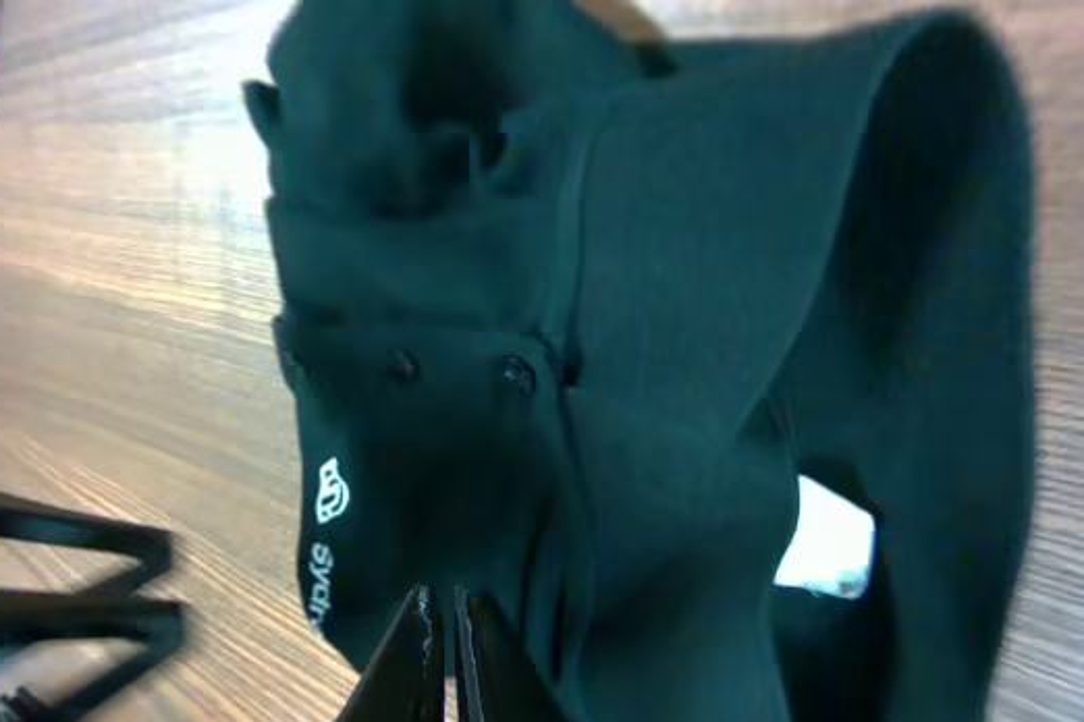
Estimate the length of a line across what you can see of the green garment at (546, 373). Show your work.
Actual size ≈ 20.8 cm
Edges: (283, 373), (1031, 373)
Size in the image = 1031 - 283 = 748 px
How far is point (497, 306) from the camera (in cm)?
19.0
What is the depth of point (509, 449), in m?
0.195
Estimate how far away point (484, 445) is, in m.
0.199
